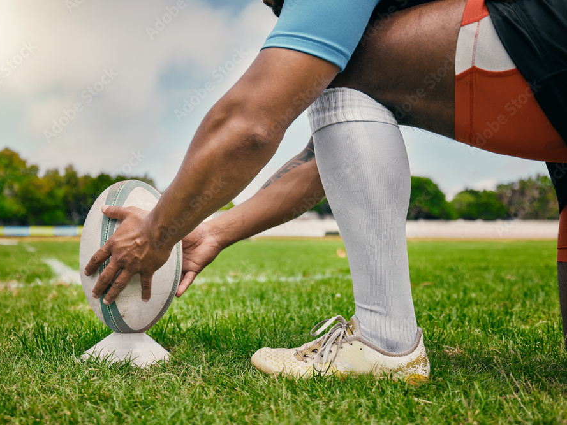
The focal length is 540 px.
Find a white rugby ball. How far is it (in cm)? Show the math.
Pixel: (131, 295)
Edge pixels: (114, 184), (137, 332)
Span in pixels = √((137 − 114)² + (332 − 184)²) = 150 px
Actual span ≈ 27.2 cm
Depth = focal length × actual span ÷ span in pixels = 540 × 27.2 ÷ 150 = 97.9 cm
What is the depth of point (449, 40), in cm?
71.6
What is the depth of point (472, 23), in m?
0.70
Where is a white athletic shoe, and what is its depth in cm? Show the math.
Pixel: (344, 355)
Edge pixels: (253, 354), (428, 359)
Span in pixels = √((428 − 253)² + (359 − 354)²) = 175 px
Actual span ≈ 28.3 cm
Depth = focal length × actual span ÷ span in pixels = 540 × 28.3 ÷ 175 = 87.3 cm
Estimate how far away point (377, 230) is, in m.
0.83
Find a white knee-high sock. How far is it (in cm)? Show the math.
Pixel: (369, 208)
Edge pixels: (346, 90), (396, 352)
Span in pixels = √((396 − 346)² + (352 − 90)²) = 267 px
Actual span ≈ 41.7 cm
Depth = focal length × actual span ÷ span in pixels = 540 × 41.7 ÷ 267 = 84.3 cm
